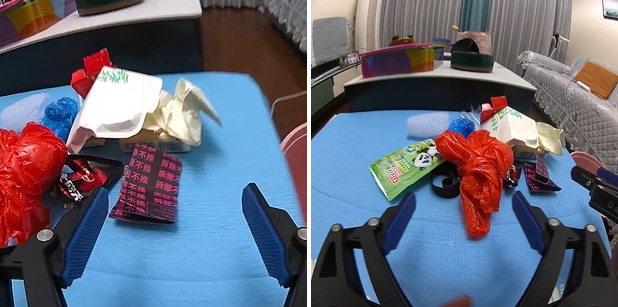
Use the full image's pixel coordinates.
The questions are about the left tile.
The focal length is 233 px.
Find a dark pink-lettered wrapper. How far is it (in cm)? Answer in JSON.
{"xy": [150, 186], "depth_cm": 20.2}
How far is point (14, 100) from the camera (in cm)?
38.5
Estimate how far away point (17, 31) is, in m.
0.351
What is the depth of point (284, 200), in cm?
18.9
